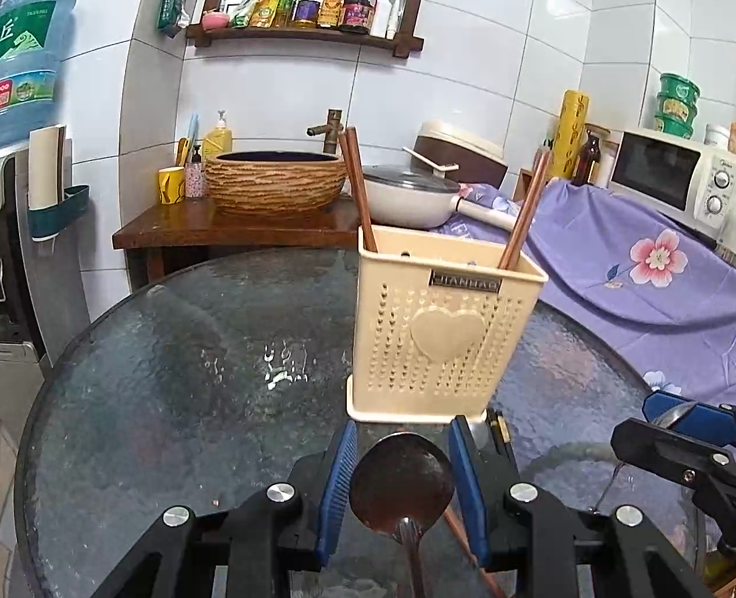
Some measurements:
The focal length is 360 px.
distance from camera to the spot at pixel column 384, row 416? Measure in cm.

It's roughly 30.8cm from the lens.

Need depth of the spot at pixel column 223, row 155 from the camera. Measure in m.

It's 0.915m away.

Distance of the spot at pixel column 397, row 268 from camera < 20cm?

No.

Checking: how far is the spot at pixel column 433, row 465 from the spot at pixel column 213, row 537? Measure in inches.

About 2.7in.

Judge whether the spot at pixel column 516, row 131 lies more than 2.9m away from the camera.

No.

